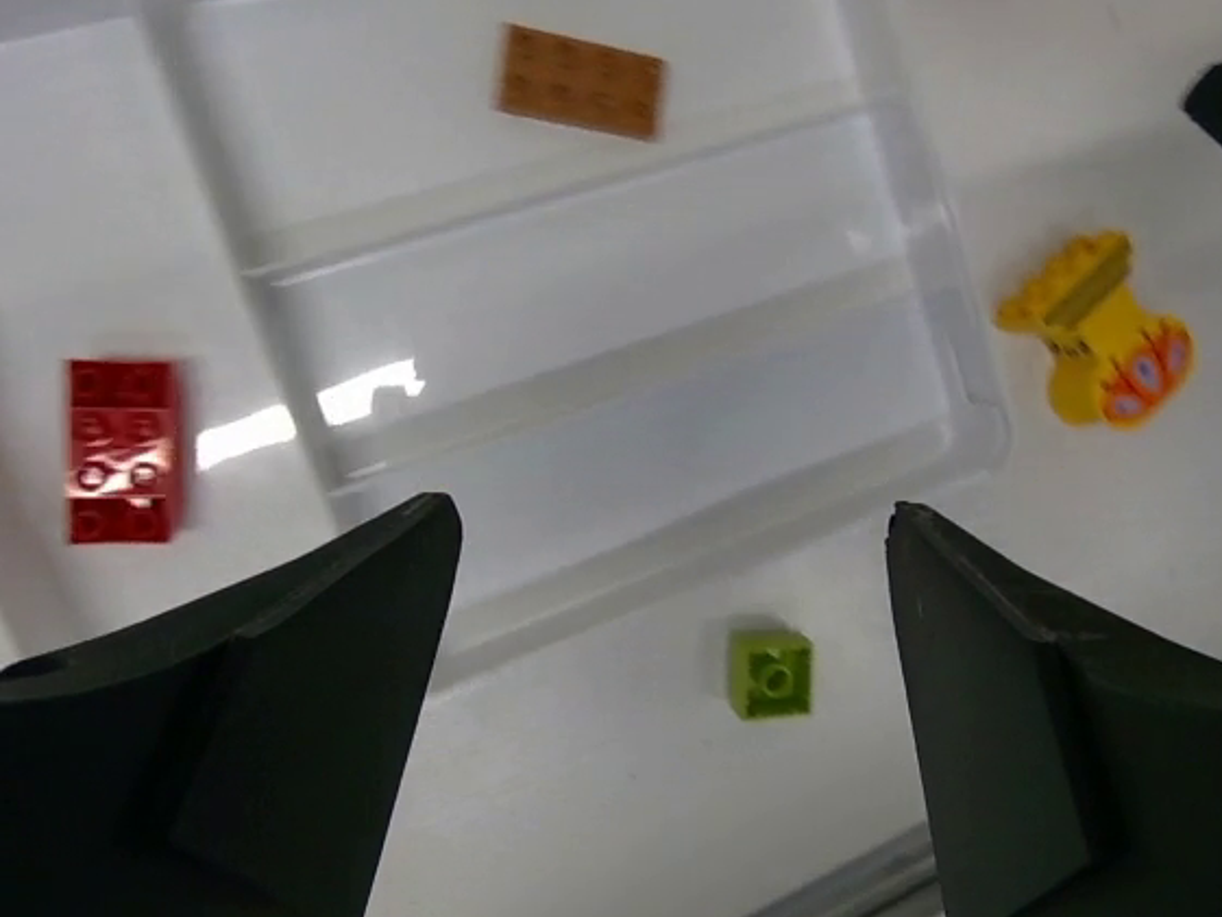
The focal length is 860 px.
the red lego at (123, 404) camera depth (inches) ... 11.4
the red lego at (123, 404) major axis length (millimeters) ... 61
